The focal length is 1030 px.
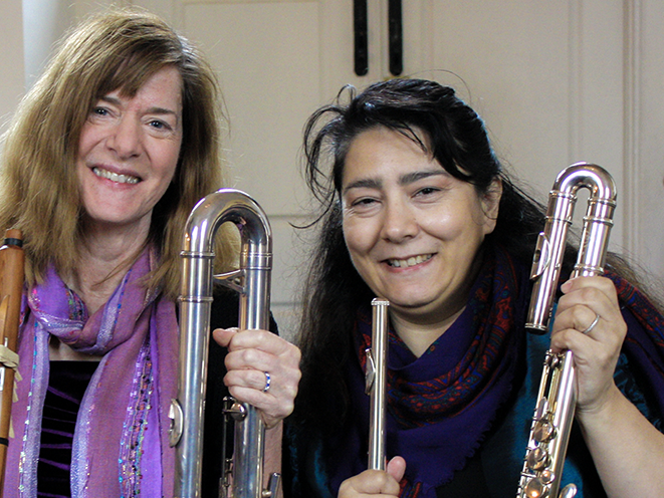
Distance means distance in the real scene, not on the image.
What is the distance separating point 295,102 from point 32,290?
9.73 feet

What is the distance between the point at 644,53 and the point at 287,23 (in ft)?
4.85

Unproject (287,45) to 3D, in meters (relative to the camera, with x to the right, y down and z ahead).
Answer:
(-0.19, -0.85, 4.32)

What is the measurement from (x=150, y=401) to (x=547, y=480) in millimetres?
608

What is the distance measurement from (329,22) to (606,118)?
4.04ft

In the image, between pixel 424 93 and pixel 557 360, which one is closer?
pixel 557 360

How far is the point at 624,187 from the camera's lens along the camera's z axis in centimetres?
433

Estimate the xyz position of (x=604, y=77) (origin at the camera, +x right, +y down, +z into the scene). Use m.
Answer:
(1.14, -0.72, 4.36)

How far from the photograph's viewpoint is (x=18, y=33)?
3713 mm

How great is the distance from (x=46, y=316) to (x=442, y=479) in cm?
60

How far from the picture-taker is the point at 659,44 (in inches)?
168

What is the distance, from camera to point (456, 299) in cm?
149

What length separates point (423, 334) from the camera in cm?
149

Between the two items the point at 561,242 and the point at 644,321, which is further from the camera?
the point at 644,321

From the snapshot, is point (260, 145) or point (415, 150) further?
point (260, 145)

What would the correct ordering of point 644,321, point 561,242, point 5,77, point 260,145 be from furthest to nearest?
point 260,145 > point 5,77 > point 644,321 > point 561,242

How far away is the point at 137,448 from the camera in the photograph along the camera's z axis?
1.45 meters

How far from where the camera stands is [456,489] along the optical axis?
140 cm

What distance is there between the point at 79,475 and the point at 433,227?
58 cm

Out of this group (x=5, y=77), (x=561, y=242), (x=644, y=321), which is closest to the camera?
(x=561, y=242)

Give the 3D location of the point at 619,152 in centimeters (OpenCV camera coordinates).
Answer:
(121, -41, 437)

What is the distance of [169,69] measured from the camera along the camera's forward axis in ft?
4.85

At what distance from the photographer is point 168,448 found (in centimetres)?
144
